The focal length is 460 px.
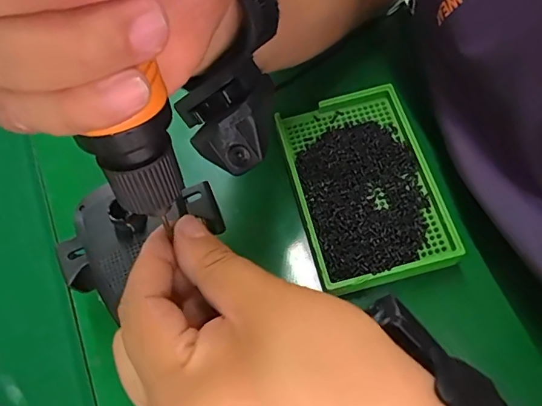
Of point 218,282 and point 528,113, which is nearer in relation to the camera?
point 218,282

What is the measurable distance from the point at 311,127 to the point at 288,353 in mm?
216

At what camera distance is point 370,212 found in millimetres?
312

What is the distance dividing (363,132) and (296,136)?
0.049 meters

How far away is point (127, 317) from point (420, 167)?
0.226 m

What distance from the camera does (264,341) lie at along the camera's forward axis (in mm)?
166

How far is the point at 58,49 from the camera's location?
11.2 cm

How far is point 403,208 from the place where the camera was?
0.312 meters

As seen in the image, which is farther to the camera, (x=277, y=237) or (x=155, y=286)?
(x=277, y=237)

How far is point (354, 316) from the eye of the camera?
0.592 ft

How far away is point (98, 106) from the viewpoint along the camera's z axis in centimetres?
12.6

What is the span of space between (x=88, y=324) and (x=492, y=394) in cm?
25.3

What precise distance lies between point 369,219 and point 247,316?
0.511ft

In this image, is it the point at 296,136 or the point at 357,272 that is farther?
the point at 296,136

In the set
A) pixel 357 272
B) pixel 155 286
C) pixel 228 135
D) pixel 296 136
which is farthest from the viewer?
pixel 296 136

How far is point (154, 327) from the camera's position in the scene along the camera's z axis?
0.169 metres

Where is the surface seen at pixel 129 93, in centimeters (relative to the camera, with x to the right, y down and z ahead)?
(-3.9, -3.0, 12.6)

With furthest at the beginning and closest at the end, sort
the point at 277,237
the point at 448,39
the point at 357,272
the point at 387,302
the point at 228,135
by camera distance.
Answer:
the point at 277,237 > the point at 357,272 > the point at 448,39 > the point at 387,302 > the point at 228,135

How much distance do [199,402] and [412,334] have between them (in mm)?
108

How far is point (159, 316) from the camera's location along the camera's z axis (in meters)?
0.171

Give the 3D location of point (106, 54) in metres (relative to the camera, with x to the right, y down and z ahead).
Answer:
(-0.041, -0.037, 0.116)

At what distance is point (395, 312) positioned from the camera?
22.8 cm

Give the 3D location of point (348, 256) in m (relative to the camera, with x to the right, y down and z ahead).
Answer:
(0.050, 0.035, 0.299)
